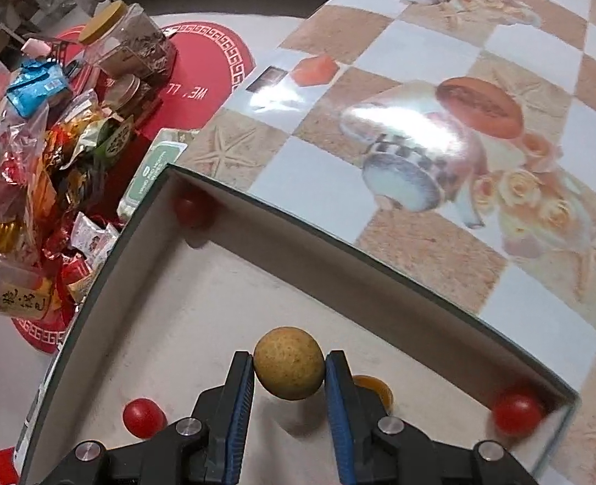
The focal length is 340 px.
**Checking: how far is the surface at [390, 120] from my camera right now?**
172 millimeters

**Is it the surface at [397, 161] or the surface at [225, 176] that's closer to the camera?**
the surface at [397, 161]

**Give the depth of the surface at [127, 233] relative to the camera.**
157 millimeters

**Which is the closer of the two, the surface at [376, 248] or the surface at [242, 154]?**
the surface at [376, 248]

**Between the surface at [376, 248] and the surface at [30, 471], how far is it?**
266 millimeters

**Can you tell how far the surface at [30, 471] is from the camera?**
134 millimeters

